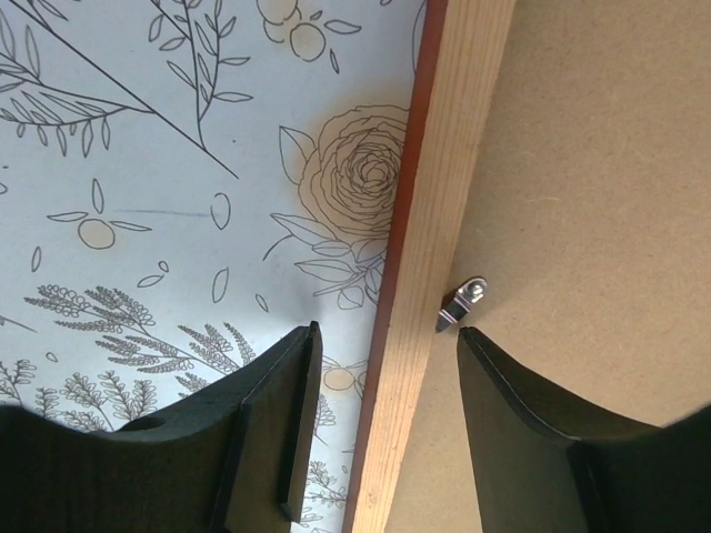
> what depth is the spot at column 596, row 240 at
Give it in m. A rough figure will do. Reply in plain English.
Along the camera's viewing axis, the spot at column 596, row 240 is 0.14m out.
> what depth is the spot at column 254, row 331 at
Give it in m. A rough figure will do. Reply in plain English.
Along the camera's viewing axis, the spot at column 254, row 331 is 0.16m out.
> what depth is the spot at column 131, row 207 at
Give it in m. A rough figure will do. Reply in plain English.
Along the camera's viewing axis, the spot at column 131, row 207 is 0.13m out.
